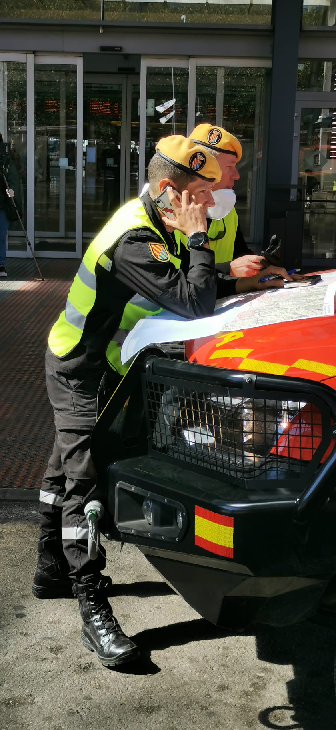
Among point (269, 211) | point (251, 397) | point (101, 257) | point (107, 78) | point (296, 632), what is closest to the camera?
point (251, 397)

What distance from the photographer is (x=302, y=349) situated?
7.65ft

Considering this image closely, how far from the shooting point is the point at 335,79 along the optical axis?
13.1m

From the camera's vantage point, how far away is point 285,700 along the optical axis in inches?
104

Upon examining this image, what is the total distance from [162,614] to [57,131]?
467 inches

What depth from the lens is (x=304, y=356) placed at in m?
2.31

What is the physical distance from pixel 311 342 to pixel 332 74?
1203 cm

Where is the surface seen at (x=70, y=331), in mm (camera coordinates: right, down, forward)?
(-372, -128, 2918)

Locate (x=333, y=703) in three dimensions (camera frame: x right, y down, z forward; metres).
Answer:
(0.57, 1.17, 2.63)

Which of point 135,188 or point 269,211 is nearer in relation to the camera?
point 269,211

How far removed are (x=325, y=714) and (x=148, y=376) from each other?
4.25 ft

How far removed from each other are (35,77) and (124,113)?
163 inches

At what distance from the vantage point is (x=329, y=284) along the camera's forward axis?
9.27 ft

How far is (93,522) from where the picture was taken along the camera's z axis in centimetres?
264

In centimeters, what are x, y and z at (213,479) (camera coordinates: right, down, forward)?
(14, 34, 230)

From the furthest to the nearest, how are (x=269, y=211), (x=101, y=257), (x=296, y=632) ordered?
(x=269, y=211) → (x=296, y=632) → (x=101, y=257)

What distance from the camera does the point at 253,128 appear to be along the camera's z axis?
1385 centimetres

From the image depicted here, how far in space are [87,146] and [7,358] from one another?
1168 cm

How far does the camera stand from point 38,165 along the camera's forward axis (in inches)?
539

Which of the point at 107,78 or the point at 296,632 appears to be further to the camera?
the point at 107,78

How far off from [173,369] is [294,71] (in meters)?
11.3

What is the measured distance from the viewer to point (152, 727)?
250cm

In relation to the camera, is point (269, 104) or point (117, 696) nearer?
point (117, 696)
